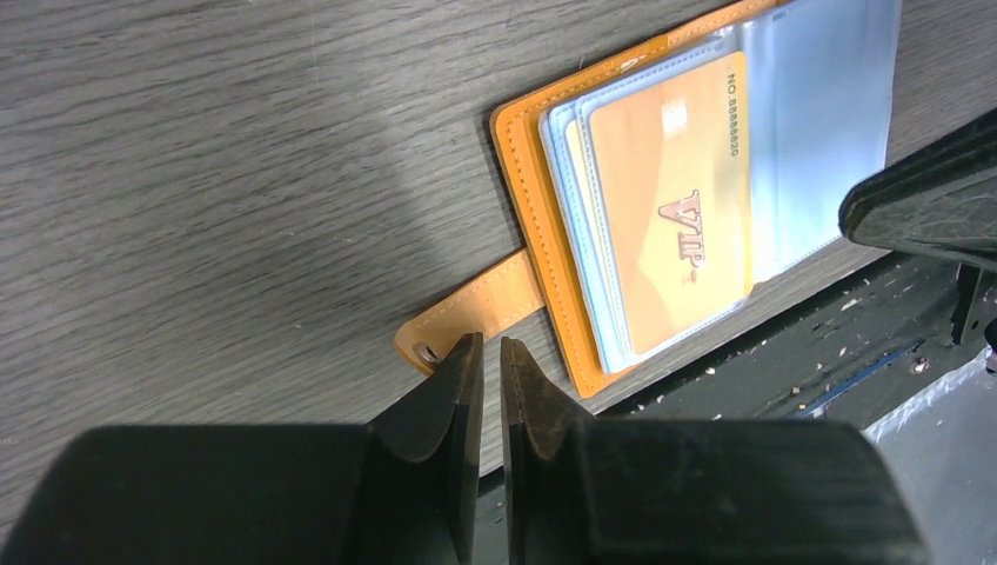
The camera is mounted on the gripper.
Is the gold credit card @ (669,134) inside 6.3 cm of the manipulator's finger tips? No.
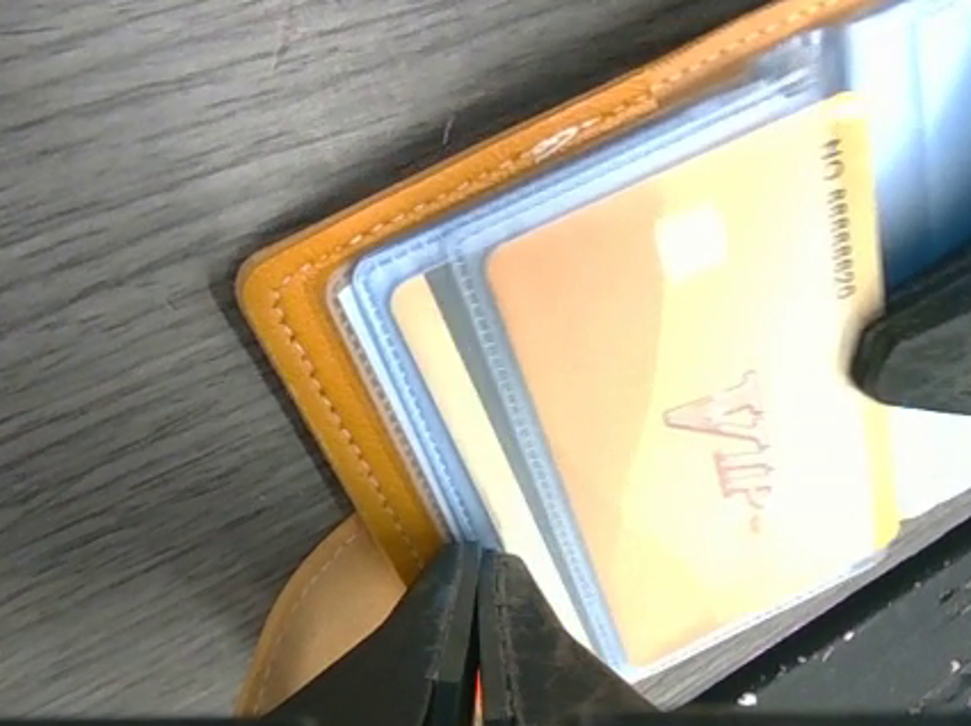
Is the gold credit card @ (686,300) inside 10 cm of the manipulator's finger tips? Yes.
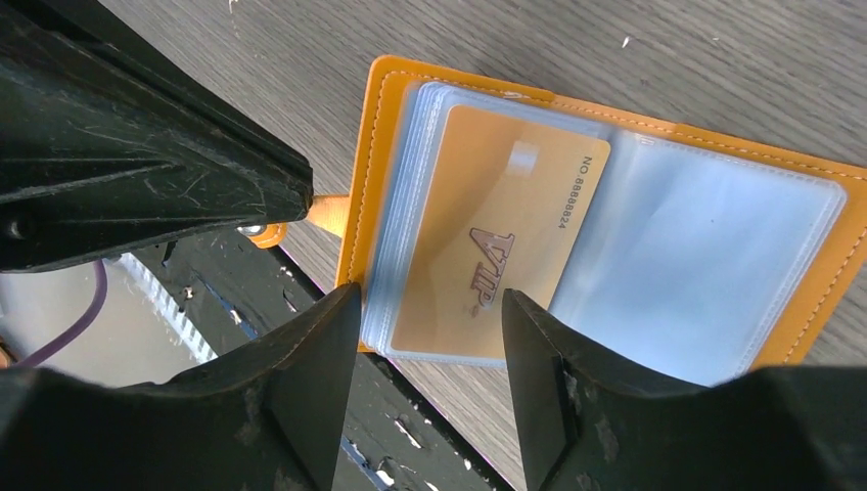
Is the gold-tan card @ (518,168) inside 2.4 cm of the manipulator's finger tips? No.
